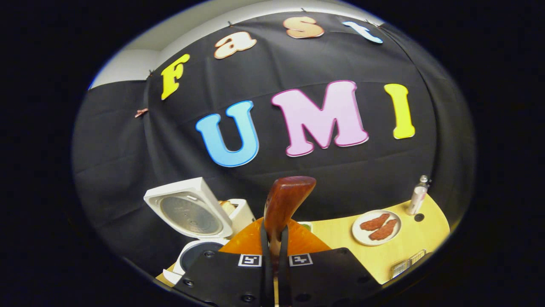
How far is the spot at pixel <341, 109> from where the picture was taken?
48.6 cm

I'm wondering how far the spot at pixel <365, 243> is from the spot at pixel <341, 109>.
59.7 cm

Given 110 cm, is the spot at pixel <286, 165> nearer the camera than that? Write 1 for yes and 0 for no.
1

